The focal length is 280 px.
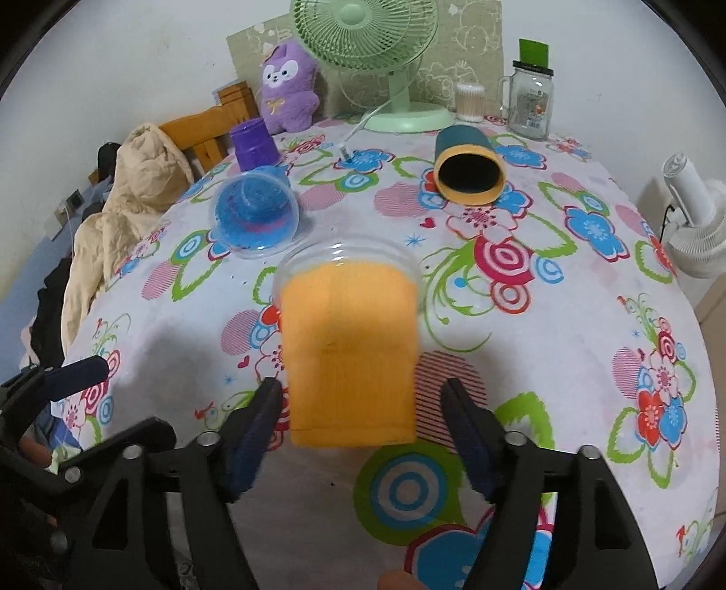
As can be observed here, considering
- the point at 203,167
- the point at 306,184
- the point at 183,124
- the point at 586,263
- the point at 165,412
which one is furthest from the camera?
the point at 203,167

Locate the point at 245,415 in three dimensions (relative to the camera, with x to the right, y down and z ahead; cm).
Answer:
(-4.0, 3.6, 8.6)

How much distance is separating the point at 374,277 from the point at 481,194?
19.3 centimetres

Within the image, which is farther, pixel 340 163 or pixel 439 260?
pixel 340 163

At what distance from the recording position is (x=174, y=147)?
1.873 ft

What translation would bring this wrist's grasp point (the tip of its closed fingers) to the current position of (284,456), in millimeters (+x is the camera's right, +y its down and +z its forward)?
(-42, 41, 2)

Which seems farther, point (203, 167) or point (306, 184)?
point (203, 167)

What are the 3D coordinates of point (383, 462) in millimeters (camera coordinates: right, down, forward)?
(11, 75, 124)

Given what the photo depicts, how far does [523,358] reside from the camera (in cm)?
14.3

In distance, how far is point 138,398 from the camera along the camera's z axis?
0.16 metres

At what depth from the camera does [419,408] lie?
0.14 m

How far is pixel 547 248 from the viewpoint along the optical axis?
19.0 cm

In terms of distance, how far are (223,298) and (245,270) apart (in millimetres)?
32

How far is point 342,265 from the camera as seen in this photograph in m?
0.11

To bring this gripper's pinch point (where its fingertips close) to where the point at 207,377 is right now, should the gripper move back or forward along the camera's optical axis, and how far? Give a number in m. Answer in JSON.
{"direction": "forward", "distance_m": 0.038}

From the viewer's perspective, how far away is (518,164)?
0.925ft

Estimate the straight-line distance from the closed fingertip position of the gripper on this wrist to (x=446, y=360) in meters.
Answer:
0.05

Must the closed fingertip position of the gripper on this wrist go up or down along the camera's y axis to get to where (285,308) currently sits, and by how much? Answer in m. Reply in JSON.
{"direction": "up", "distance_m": 0.037}

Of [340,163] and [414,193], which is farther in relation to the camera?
[340,163]

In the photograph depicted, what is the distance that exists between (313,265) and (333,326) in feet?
0.09

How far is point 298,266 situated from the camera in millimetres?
117

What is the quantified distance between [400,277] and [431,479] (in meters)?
0.10

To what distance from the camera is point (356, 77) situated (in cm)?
44.1

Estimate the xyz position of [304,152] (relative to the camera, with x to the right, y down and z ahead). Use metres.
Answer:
(-0.089, -0.246, 0.381)

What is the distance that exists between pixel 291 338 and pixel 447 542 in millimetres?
120

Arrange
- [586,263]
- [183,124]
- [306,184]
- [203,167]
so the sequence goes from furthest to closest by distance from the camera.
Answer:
1. [203,167]
2. [183,124]
3. [306,184]
4. [586,263]

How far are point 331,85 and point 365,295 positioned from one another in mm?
606
